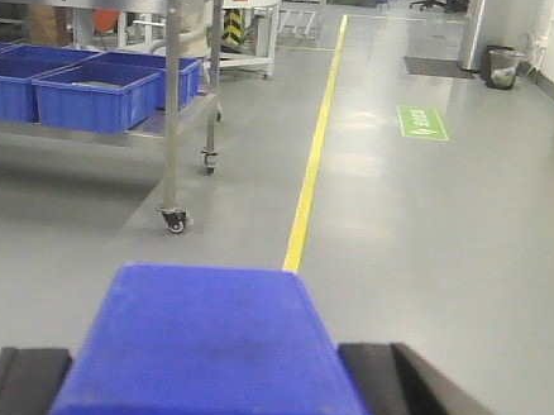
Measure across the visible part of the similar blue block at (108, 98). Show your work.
True size ≈ 46.6 cm
Edges: (37, 91), (155, 103)
Size in the image = √((155 − 37)² + (103 − 91)²) = 119 px
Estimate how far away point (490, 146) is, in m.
3.495
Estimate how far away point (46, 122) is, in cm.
226.6
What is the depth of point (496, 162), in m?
3.247
